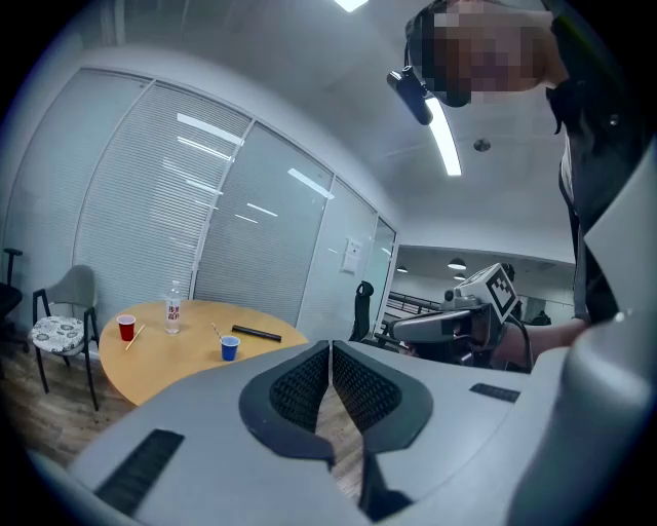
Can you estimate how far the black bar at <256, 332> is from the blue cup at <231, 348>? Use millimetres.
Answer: 257 millimetres
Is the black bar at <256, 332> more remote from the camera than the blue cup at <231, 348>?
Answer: yep
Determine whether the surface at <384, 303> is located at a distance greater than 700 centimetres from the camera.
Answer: nope
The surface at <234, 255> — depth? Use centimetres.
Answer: 119.9 centimetres
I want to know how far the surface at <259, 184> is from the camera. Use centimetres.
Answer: 125.1 centimetres
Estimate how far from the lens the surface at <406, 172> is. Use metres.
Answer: 2.521 metres
